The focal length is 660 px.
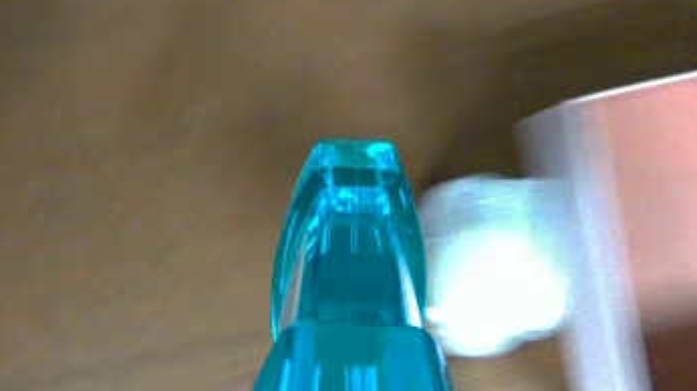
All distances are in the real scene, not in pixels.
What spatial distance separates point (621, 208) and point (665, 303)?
0.064 m

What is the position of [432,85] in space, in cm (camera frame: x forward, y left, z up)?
(39.4, -5.0, 6.6)

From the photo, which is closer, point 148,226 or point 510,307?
point 510,307

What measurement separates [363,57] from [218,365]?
8.10 inches

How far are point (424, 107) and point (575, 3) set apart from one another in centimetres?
11.1

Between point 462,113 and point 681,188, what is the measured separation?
0.140 metres

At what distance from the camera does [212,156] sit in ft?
1.296

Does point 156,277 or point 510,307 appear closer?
point 510,307

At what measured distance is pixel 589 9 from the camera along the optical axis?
1.290 feet

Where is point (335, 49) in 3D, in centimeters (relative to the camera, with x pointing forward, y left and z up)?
(39.4, 0.8, 8.7)

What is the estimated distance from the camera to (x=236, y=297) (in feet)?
1.297

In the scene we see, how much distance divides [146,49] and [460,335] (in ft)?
0.820

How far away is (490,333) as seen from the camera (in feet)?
0.967

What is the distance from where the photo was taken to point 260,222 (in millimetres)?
395

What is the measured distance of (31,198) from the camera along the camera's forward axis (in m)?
0.396

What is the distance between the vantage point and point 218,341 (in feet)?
1.298

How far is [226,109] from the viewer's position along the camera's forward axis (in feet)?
1.295

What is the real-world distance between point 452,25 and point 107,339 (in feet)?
0.925

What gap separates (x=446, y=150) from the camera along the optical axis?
0.394 meters

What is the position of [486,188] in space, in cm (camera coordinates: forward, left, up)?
(30.0, -6.3, 0.3)

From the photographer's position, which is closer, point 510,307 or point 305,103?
point 510,307
